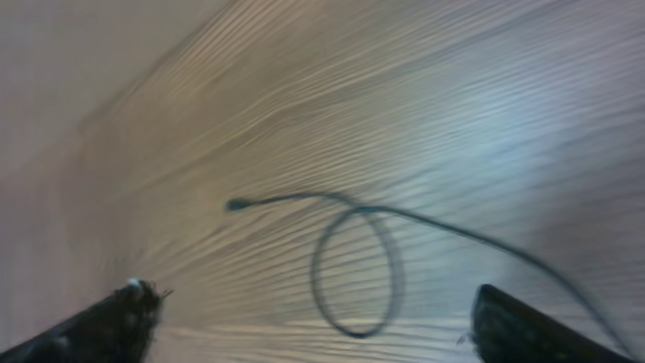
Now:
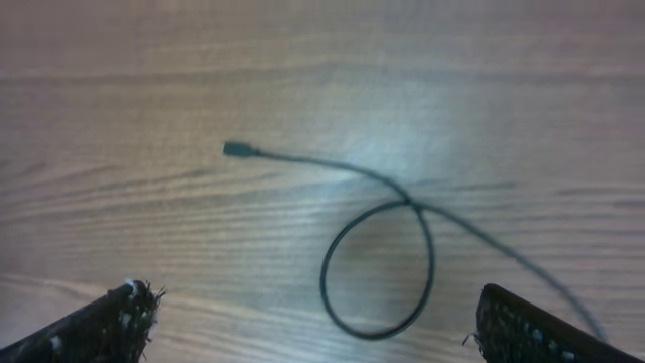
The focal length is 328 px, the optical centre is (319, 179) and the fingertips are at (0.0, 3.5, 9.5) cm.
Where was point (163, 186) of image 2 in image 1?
[202, 245]
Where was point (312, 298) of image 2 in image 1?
[312, 309]
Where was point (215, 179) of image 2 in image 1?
[230, 231]
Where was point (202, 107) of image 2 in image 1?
[209, 181]
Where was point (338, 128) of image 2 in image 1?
[291, 165]
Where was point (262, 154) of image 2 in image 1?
[250, 203]
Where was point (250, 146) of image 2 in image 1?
[242, 199]
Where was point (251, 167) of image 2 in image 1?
[247, 215]
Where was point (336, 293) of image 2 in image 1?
[329, 302]
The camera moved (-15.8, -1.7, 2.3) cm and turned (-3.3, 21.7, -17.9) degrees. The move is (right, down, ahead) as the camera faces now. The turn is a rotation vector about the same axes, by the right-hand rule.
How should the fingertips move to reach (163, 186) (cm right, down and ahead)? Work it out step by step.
In image 1: (202, 245)
Lens distortion: small
With the camera's turn undone = (202, 245) rotated by (3.3, -21.7, 17.9) degrees = (17, 169)
Disparity in x = 17 - 163 = -146 px
Pixels from centre = 17 - 319 = -302 px
Depth = (focal length · move right - pixels from centre · move ahead) / disparity = (328 · (-15.8) - (-302) · 2.3) / (-146) = (-5182.4 - (-694.6)) / (-146) = -4487.8 / (-146) = 30.7 cm
Right of the camera = (x - centre x) · depth / focal length = (163 - 319) · 30.7 / 328 = -14.6 cm
Down from the camera = (y - centre y) · depth / focal length = (186 - 179) · 30.7 / 328 = 0.7 cm
Offset = (right, down, depth) - fingertips = (-14.6, 0.7, 30.7) - (0.0, 3.5, 9.5) = (-14.6, -2.8, 21.2) cm
Would the fingertips close on that exact spot? no
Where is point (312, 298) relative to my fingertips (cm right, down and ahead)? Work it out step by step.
In image 1: (312, 309)
Lens distortion: small
With the camera's turn undone = (312, 309) rotated by (3.3, -21.7, 17.9) degrees = (142, 271)
Disparity in x = 142 - 312 = -170 px
Pixels from centre = 142 - 319 = -177 px
Depth = (focal length · move right - pixels from centre · move ahead) / disparity = (328 · (-15.8) - (-177) · 2.3) / (-170) = (-5182.4 - (-407.1)) / (-170) = -4775.3 / (-170) = 28.1 cm
Right of the camera = (x - centre x) · depth / focal length = (312 - 319) · 28.1 / 328 = -0.6 cm
Down from the camera = (y - centre y) · depth / focal length = (298 - 179) · 28.1 / 328 = 10.2 cm
Offset = (right, down, depth) - fingertips = (-0.6, 10.2, 28.1) - (0.0, 3.5, 9.5) = (-0.6, 6.7, 18.6) cm
Would the fingertips close on that exact spot? no
